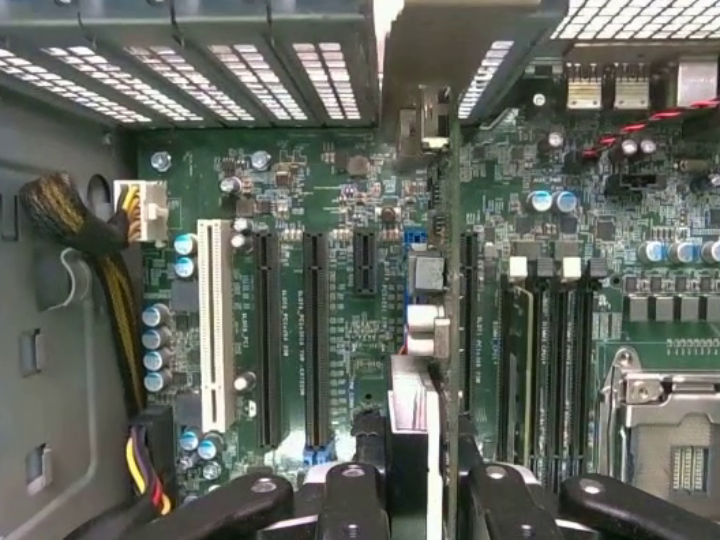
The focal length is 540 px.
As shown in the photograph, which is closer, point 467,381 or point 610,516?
point 610,516

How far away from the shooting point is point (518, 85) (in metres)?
0.203

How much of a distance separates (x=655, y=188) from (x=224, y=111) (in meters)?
0.171

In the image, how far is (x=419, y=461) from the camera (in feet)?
0.389

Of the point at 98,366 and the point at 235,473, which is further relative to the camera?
the point at 235,473

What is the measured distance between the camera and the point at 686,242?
21.0 cm

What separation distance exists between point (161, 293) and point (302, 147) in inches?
3.33

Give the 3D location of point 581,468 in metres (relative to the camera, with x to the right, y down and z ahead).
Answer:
(0.093, 0.083, 0.219)

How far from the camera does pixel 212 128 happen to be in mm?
224

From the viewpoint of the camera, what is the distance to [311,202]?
222 millimetres

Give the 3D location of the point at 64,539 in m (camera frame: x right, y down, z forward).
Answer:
(-0.094, 0.086, 0.172)

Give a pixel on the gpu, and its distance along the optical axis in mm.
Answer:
(420,412), 126 mm

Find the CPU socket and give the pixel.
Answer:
(690,441)

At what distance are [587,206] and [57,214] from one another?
0.622ft

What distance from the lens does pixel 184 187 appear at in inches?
8.86

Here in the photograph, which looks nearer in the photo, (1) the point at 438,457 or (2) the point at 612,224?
(1) the point at 438,457

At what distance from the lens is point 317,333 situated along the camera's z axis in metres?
0.223

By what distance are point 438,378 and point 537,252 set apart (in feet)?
0.328

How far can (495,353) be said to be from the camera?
0.220m
